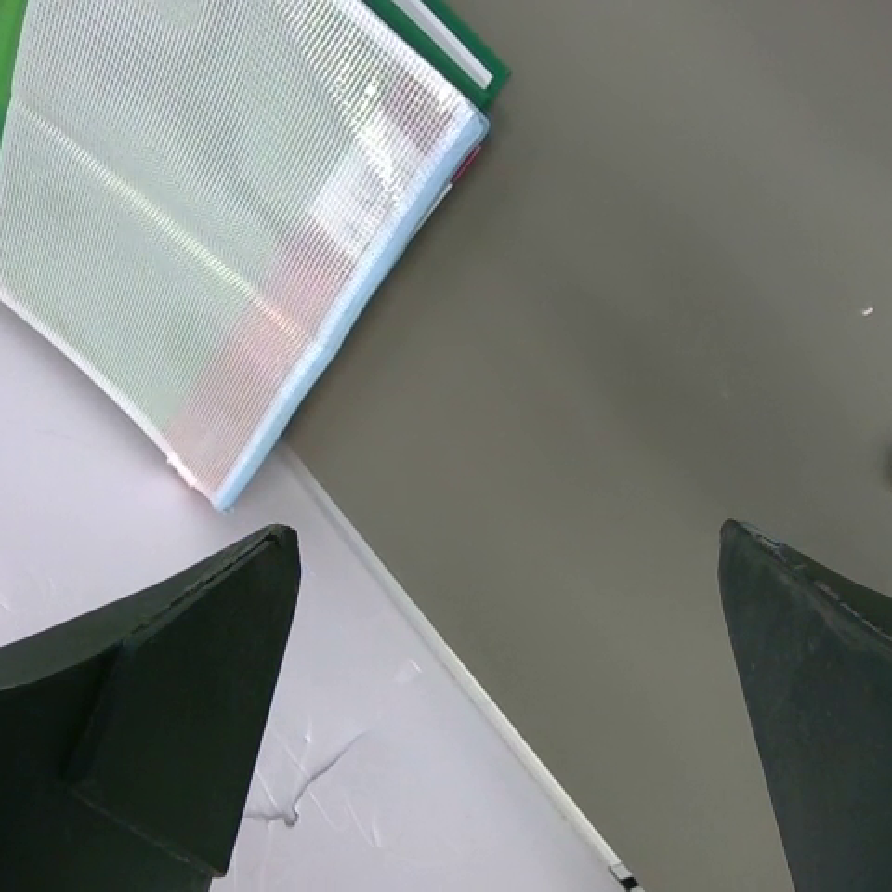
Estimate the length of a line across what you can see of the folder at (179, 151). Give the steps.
Actual size ≈ 24.5 cm
Edge pixels: (18, 39), (375, 287)
Size in pixels = √((375 - 18)² + (287 - 39)²) = 435 px
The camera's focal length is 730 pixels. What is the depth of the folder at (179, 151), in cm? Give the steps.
Depth = focal length × actual size / size in pixels = 730 × 24.5 / 435 = 41.1 cm
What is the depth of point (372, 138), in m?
0.345
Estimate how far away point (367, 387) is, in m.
0.446
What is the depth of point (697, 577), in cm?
36.5
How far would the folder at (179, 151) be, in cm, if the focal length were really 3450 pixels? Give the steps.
Depth = focal length × actual size / size in pixels = 3450 × 24.5 / 435 = 194.3 cm
